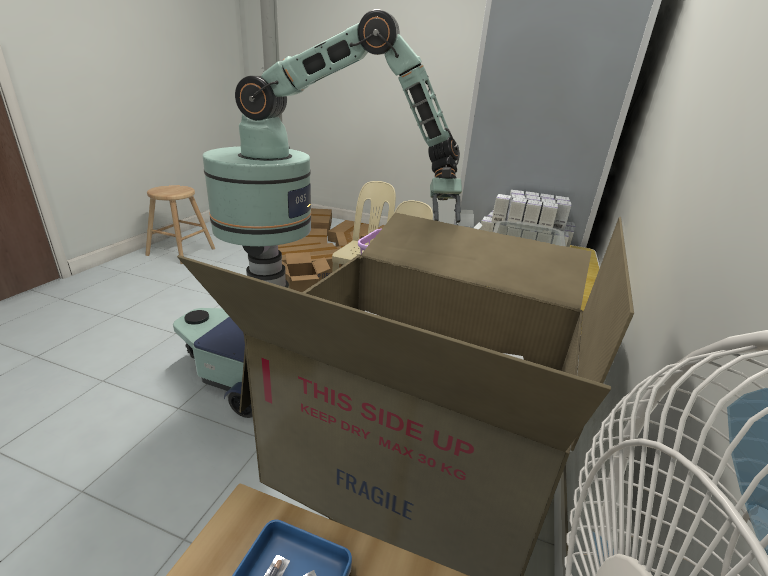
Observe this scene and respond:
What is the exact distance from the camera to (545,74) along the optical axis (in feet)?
4.651

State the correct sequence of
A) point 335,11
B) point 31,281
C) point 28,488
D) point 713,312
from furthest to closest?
point 335,11, point 31,281, point 28,488, point 713,312

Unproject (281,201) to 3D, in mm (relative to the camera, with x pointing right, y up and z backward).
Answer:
(-324, 273, -1313)

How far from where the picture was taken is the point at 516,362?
41.1 centimetres

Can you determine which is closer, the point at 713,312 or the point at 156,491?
the point at 713,312

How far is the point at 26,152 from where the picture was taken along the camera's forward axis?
2218mm

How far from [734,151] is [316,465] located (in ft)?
3.070

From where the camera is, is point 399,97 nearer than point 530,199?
No

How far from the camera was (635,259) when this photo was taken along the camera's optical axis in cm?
113.5

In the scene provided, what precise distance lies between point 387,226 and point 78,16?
8.053 feet

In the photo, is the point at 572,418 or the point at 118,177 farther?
the point at 118,177

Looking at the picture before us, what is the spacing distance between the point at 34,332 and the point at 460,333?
7.059 feet

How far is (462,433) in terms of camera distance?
0.623 metres

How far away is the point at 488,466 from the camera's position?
2.055 ft

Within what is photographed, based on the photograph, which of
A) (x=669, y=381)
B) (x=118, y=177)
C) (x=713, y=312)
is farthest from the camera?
(x=118, y=177)

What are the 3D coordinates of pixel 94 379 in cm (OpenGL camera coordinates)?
(-123.7, -39.1, -177.7)

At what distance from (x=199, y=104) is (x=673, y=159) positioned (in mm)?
3317

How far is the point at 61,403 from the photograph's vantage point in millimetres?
1643

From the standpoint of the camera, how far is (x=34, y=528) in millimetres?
1207

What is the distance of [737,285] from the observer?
602 millimetres

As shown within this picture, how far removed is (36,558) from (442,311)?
129.4cm

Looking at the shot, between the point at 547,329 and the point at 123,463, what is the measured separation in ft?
4.717

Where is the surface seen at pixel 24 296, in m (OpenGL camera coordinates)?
(-2.019, -0.048, -2.336)
